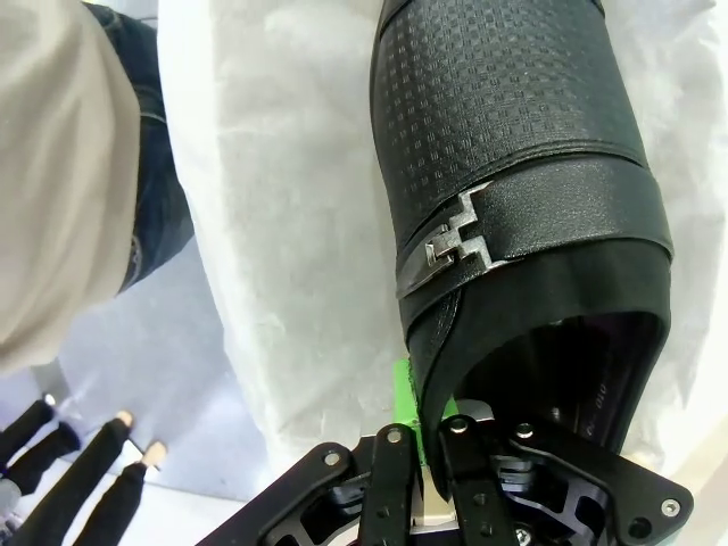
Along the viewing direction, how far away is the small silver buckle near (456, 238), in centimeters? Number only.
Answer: 10.5
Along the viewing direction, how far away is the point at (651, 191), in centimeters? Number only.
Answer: 9.7
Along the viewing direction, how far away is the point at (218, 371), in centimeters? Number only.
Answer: 139.6
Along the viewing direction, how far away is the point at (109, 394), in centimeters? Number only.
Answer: 151.6
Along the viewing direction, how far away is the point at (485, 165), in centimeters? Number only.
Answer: 10.4
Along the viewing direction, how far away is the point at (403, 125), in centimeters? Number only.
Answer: 12.1
